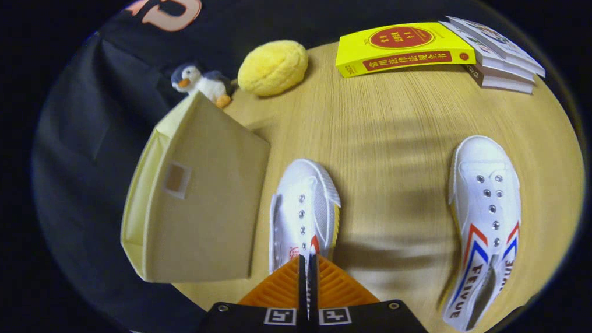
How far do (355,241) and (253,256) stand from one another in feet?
0.516

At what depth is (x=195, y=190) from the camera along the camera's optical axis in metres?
0.200

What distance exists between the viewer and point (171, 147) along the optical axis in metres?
0.179

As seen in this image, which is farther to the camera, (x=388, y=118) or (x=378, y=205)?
(x=388, y=118)

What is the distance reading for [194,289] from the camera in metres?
0.283

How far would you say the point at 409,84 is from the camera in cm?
25.2

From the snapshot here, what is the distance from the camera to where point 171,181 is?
0.174 meters

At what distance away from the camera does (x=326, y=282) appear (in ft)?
0.316

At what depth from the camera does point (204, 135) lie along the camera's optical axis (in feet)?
0.727

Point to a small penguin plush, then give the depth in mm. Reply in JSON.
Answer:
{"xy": [201, 83], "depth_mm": 470}

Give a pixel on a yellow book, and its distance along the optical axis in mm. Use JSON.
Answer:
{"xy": [403, 48], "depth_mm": 226}

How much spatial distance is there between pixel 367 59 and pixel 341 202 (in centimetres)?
28.1

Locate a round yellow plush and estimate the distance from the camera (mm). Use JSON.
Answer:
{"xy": [273, 67], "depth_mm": 330}

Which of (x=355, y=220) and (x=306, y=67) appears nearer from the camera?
(x=355, y=220)

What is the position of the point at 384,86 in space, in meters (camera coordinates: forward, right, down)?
(0.278, 0.149, -0.163)

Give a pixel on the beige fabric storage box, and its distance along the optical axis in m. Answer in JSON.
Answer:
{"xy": [202, 195], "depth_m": 0.207}

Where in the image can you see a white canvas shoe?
(304, 210)

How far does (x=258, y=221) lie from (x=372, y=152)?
0.203 m

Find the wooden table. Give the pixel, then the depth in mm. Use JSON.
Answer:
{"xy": [388, 137], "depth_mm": 233}

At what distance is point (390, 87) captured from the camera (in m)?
0.270

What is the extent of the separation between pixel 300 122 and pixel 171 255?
0.305m

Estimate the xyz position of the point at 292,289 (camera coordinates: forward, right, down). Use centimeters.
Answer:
(8.9, -0.4, 8.1)

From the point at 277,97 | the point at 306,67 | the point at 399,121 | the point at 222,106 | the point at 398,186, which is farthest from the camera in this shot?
the point at 222,106
